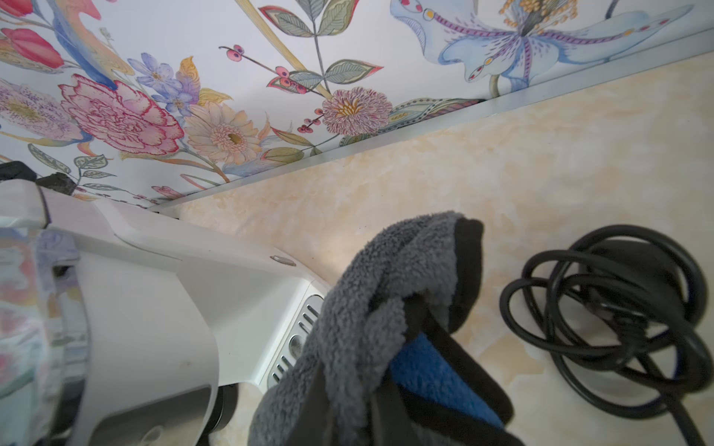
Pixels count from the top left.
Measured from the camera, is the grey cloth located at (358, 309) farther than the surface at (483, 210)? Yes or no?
No.

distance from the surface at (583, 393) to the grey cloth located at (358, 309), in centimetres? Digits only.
19.1

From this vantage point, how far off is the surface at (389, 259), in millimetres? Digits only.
84

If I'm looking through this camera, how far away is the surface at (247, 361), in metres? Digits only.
0.255

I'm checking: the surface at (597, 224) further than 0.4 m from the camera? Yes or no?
No.

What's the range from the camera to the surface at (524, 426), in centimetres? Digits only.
17.8

